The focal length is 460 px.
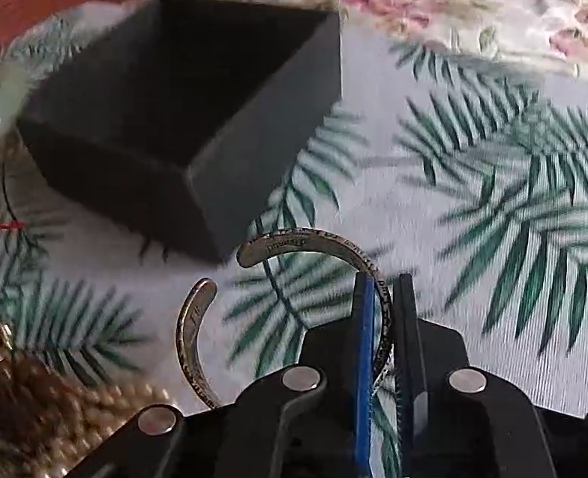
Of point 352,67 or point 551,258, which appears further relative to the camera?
point 352,67

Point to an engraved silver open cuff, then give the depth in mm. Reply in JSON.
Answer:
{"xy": [265, 299], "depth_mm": 184}

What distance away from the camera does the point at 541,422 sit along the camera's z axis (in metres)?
0.069

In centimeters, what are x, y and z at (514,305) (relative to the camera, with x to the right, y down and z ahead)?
(8.5, 2.8, 16.6)

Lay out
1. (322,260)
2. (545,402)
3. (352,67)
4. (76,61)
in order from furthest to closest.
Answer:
(352,67) > (76,61) > (322,260) > (545,402)

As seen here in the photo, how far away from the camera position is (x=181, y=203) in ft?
0.541

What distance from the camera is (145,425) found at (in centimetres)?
7.4

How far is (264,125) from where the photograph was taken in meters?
0.185

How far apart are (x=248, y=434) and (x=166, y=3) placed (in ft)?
0.859

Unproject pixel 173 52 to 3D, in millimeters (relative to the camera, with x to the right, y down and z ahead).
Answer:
(-81, -115, 273)

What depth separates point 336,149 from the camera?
0.759ft

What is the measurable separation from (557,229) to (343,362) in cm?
14.5

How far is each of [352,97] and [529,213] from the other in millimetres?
122

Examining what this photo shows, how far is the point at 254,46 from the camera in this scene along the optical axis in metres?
0.243

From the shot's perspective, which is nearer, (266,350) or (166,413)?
(166,413)

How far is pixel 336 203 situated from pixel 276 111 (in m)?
0.050

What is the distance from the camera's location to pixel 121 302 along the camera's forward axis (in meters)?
0.191

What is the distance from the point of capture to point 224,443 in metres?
0.069
